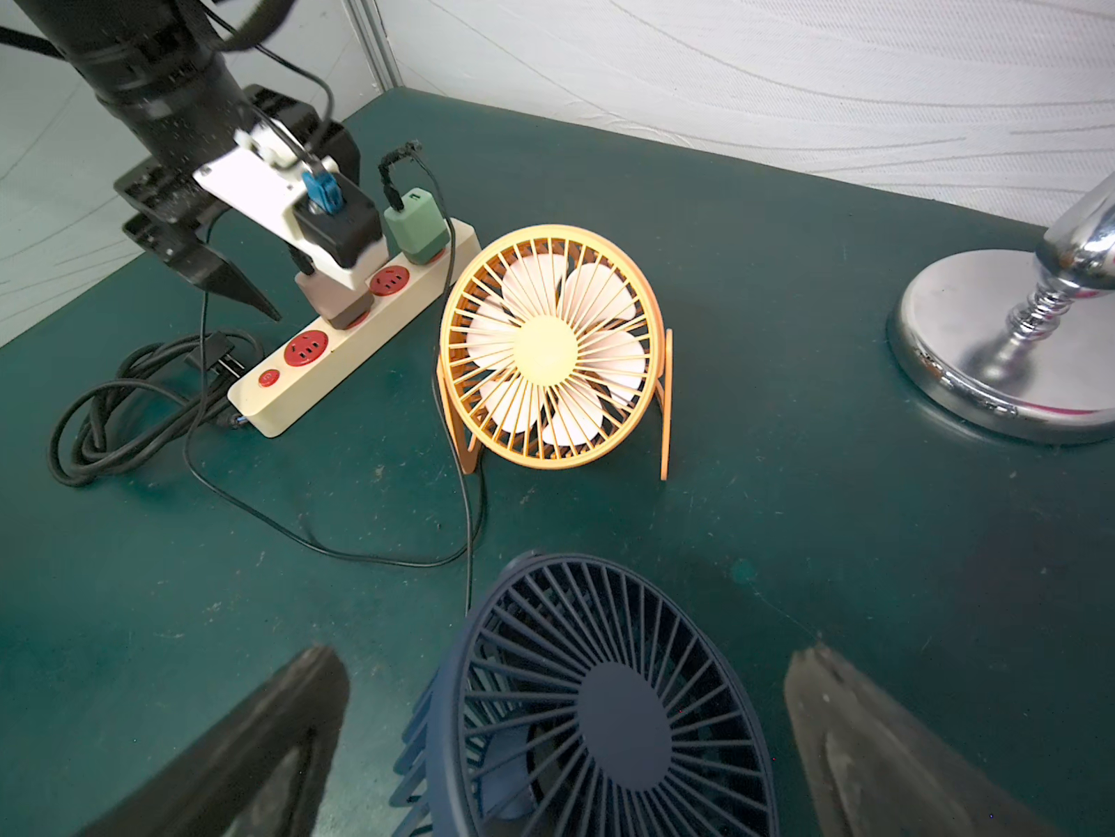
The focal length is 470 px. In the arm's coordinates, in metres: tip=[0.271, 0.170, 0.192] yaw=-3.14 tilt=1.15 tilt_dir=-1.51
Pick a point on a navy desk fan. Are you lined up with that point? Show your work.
Navy desk fan: at (619, 710)
Going straight down, the gripper lands at: (583, 732)
Offset right in the image ~ 0.012 m
Offset up in the image ~ 0.007 m
Image right, in the arm's axes = (cos(yaw), sin(yaw)) = (cos(-3.14), sin(-3.14)) = (-1.000, -0.002)
Image up, in the arm's axes = (-sin(yaw), cos(yaw)) = (0.002, -1.000)
Move = offset right * image right + offset up * image up = 0.012 * (-1.000, -0.002) + 0.007 * (0.002, -1.000) = (-0.012, -0.007) m
New position = tip + move = (0.271, 0.170) + (-0.012, -0.007) = (0.259, 0.163) m
Distance to move = sqrt((-0.012)**2 + (-0.007)**2) = 0.014 m
Lined up (within 0.02 m)? 0.014 < 0.02, so yes
